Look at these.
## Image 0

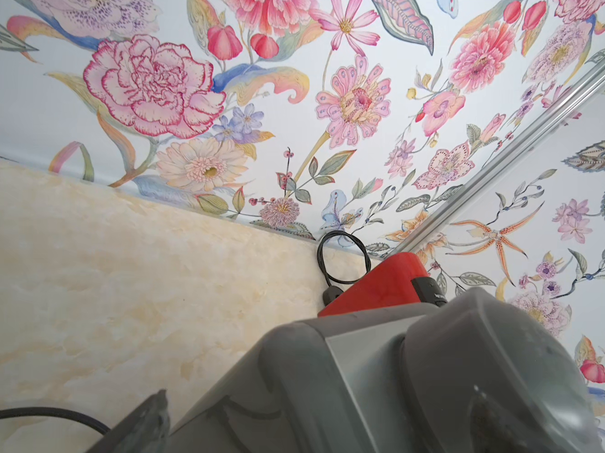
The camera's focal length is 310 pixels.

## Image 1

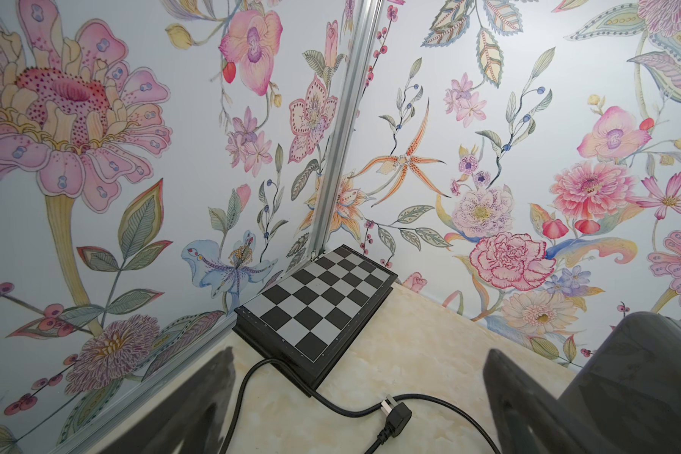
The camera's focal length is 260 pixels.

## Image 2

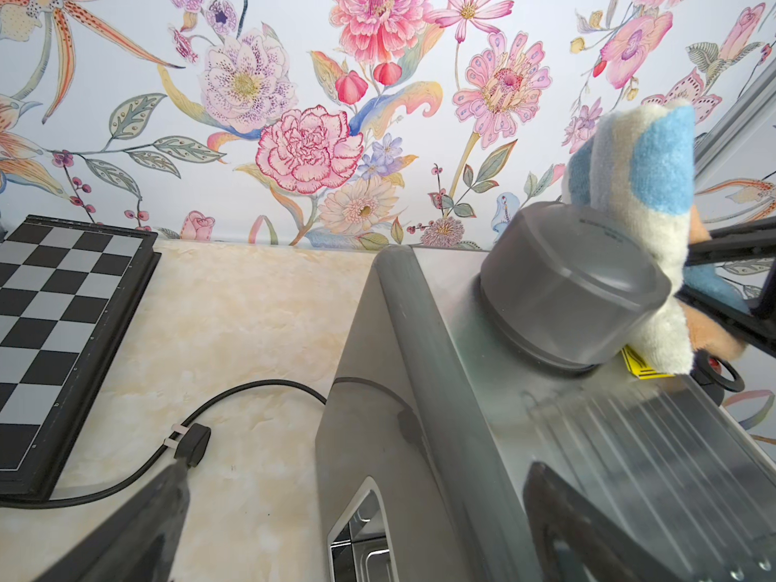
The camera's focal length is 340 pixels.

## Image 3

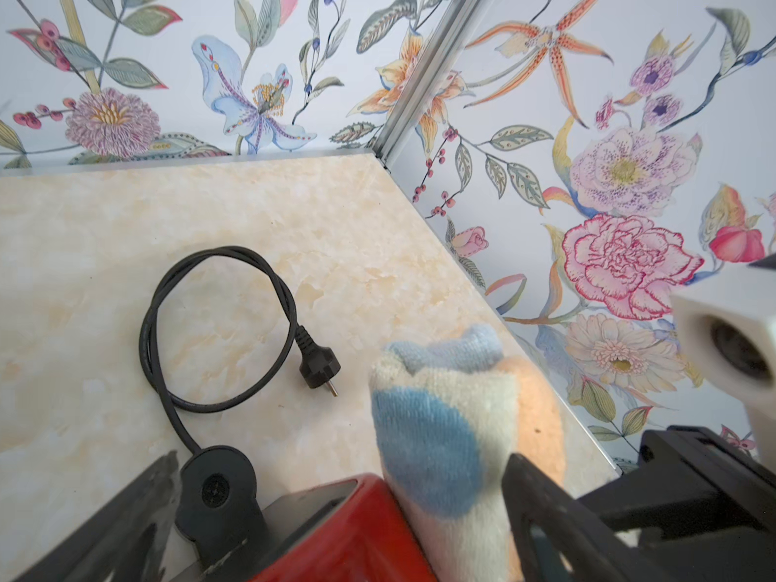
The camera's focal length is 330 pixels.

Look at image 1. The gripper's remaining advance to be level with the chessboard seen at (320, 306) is 10.4 inches.
